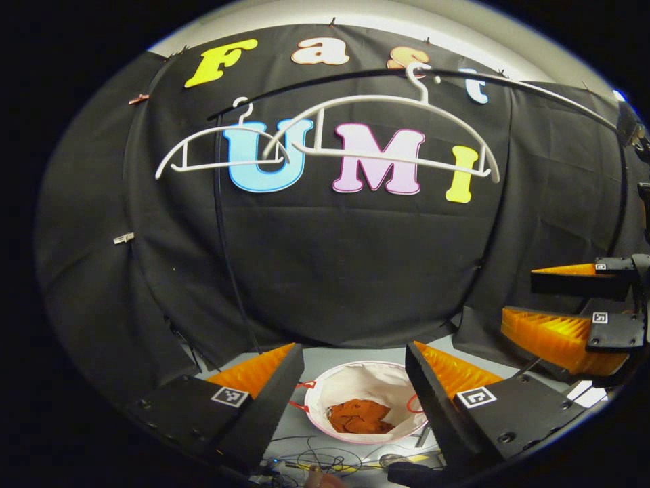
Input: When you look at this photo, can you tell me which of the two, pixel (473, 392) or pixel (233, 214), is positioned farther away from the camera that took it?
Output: It's pixel (233, 214).
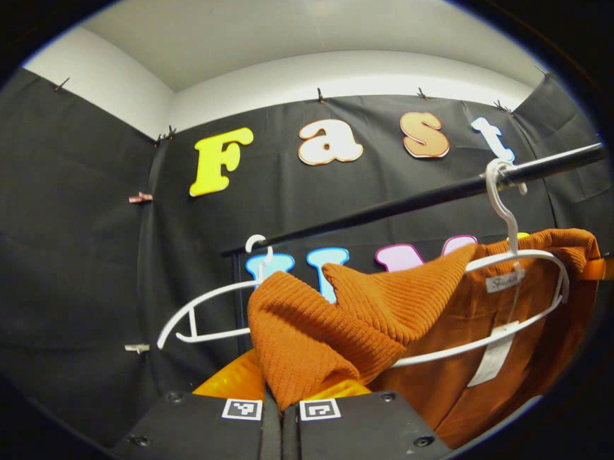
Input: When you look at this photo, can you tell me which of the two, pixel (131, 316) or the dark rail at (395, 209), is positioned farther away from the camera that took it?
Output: It's pixel (131, 316).
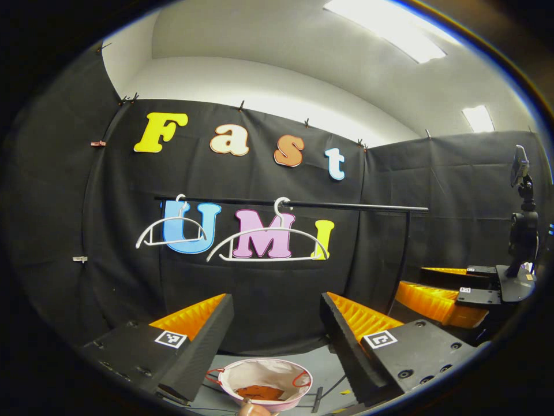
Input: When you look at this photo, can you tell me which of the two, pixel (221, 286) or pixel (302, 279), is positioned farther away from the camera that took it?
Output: It's pixel (302, 279).
